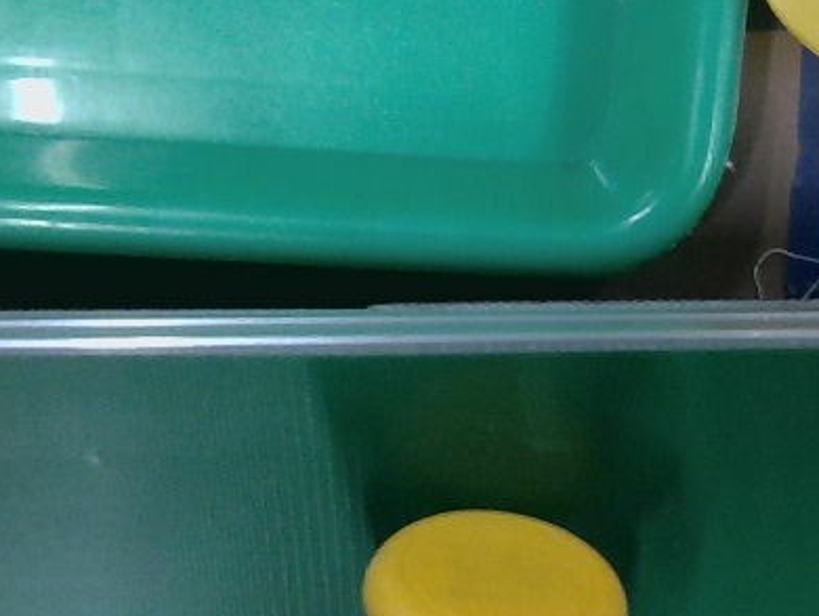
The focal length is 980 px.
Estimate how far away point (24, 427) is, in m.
0.152
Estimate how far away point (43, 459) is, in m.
0.153
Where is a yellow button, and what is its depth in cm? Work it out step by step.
Position in the image: (492, 600)
Endpoints: (366, 603), (624, 603)
Size in the image = 624 - 366 = 258 px
Physical size: about 3.7 cm
Depth = focal length * physical size / size in the image = 980 * 3.7 / 258 = 14.1 cm
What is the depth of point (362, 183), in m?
0.203
